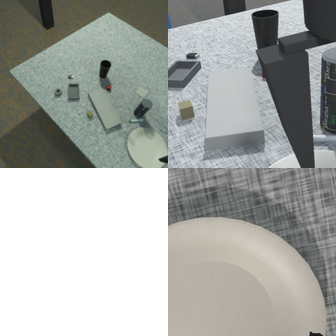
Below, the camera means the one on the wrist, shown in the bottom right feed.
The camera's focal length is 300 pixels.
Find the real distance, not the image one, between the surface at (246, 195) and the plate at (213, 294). roughly 9.4 cm
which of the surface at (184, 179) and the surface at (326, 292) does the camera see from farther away It's the surface at (326, 292).
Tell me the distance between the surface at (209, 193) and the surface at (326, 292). 13.9 cm or so.
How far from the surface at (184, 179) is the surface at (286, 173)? Straight line: 8.6 cm.
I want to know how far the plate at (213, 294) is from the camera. The depth is 27.6 cm.
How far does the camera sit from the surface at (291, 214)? 27.0 cm or so.
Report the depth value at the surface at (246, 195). I'd say 26.1 cm.
